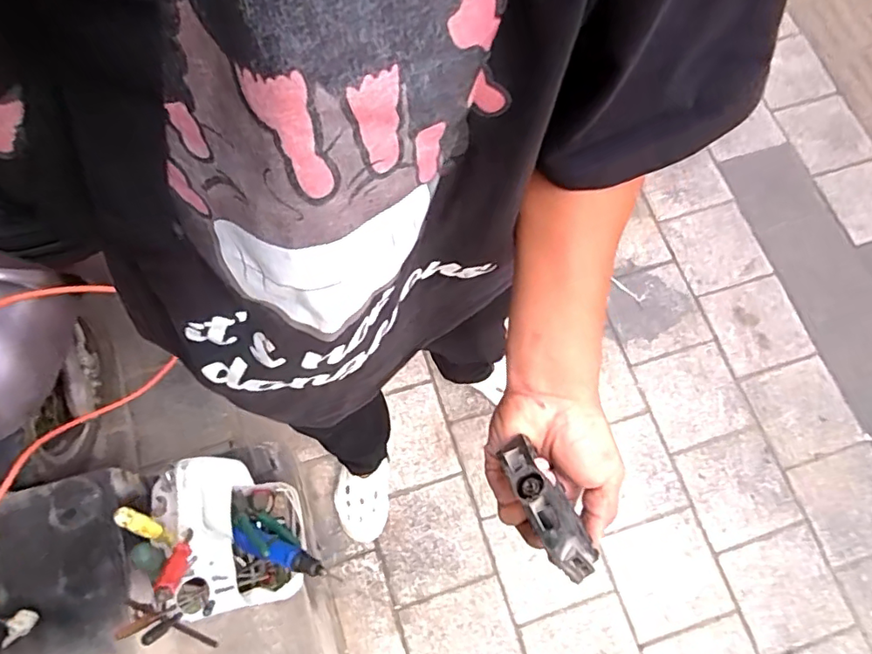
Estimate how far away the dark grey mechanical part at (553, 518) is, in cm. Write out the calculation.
Edges: (511, 440), (587, 577)
Actual span across the line of sight ≈ 10.3 cm
Span in the image = √((587 − 511)² + (577 − 440)²) = 157 px
Focal length ≈ 540 px
Distance from the camera = focal length × actual span ÷ span in the image = 540 × 10.3 ÷ 157 = 35.4 cm
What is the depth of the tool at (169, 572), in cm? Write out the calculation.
Edges: (188, 543), (157, 601)
Actual span across the line of sight ≈ 8.7 cm
Span in the image = √((188 − 157)² + (601 − 543)²) = 66 px
Distance from the camera = focal length × actual span ÷ span in the image = 540 × 8.7 ÷ 66 = 71.2 cm
